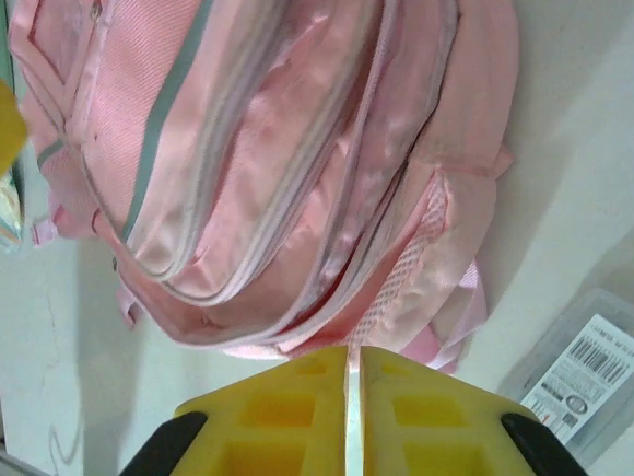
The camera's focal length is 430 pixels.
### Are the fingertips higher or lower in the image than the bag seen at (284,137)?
lower

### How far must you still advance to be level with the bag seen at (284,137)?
4.6 in

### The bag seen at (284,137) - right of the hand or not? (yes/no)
no

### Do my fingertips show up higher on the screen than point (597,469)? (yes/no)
yes

